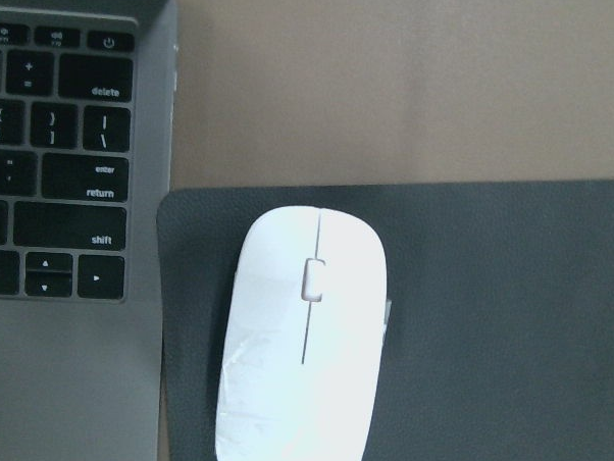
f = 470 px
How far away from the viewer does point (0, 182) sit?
21.3 cm
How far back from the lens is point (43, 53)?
21.0 cm
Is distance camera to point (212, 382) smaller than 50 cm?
Yes
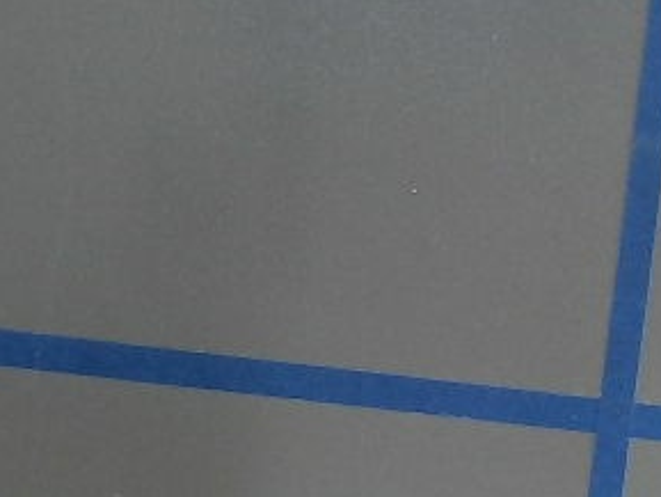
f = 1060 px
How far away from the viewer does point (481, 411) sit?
29.2 cm
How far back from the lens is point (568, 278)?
29.4 cm
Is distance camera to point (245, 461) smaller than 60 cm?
Yes
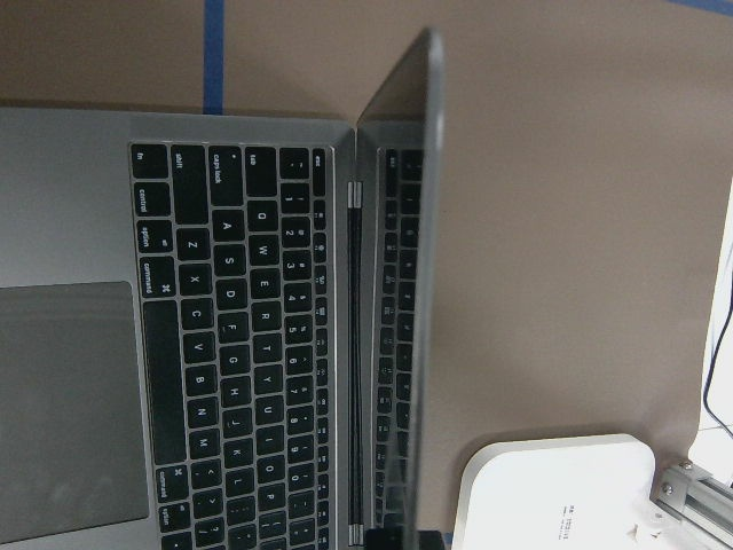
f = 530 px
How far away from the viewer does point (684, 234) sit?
40.9 cm
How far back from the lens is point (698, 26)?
37.7 cm
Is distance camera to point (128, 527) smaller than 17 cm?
No
